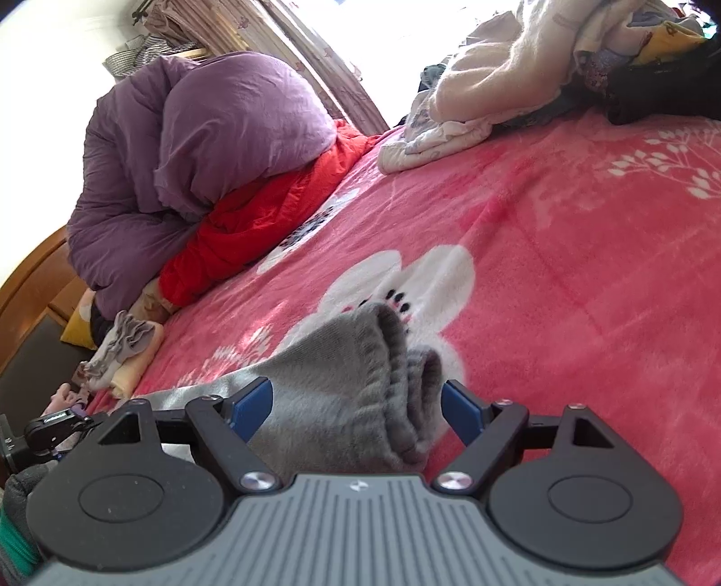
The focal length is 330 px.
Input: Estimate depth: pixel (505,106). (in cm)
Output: It's 33.2 cm away.
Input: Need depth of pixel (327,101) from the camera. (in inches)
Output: Somewhere near 73.6 in.
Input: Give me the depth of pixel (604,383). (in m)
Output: Maybe 0.124 m.
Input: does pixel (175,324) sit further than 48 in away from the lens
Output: no
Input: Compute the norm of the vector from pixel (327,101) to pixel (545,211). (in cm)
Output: My estimate is 206.7 cm.
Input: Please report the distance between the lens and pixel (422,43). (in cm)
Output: Maybe 242.9 cm.
